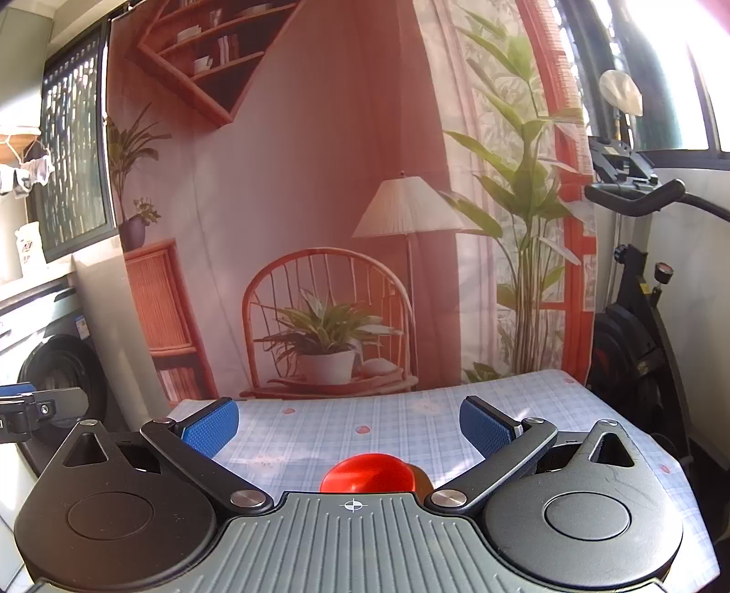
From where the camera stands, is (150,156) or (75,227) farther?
(75,227)

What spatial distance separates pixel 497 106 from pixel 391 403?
2.326 feet

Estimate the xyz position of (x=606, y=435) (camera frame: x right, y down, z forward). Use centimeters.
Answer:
(7.1, 3.3, 7.0)

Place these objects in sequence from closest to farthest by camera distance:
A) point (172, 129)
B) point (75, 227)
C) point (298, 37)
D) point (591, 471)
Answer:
point (591, 471)
point (298, 37)
point (172, 129)
point (75, 227)

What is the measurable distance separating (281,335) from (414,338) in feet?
1.066

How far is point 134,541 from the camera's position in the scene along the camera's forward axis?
0.126 ft

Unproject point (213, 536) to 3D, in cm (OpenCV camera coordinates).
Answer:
(-2.3, 3.7, 4.5)

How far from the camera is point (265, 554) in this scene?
4.3 centimetres

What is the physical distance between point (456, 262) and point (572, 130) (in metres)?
0.468

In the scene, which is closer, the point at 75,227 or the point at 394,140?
the point at 394,140

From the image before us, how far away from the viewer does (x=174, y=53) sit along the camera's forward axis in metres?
0.599

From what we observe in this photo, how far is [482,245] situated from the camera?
0.725 m

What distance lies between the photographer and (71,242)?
122.5 cm

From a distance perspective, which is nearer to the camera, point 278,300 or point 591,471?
point 591,471

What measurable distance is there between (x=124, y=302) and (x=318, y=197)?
107.2cm

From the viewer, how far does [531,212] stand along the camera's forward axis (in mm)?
688

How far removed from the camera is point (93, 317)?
1272 mm

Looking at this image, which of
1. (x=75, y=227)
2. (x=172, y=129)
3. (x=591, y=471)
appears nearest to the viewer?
(x=591, y=471)

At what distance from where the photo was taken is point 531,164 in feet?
2.131

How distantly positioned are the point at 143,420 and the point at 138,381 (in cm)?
24.1

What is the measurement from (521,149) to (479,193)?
6.19 inches

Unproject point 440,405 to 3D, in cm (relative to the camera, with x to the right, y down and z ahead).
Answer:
(18.2, 17.8, 65.7)

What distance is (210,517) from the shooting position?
0.049 metres
